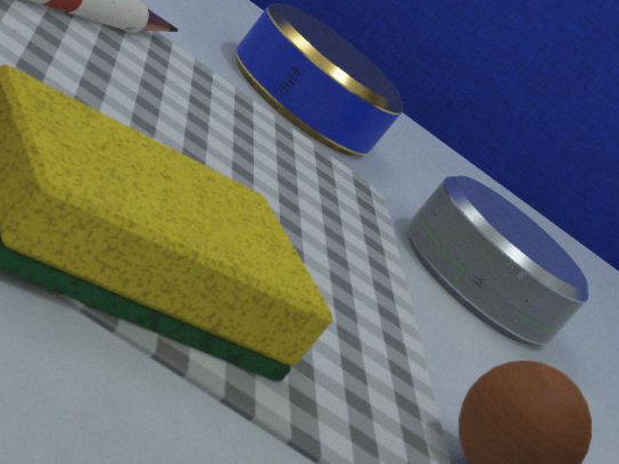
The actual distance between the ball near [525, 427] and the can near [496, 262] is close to 17.8 cm.
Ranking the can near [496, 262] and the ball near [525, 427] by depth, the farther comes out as the can.
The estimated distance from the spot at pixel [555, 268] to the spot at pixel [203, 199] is 25.8 cm.
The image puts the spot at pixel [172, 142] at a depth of 53.2 cm.
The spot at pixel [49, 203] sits 35.3 cm from the camera.
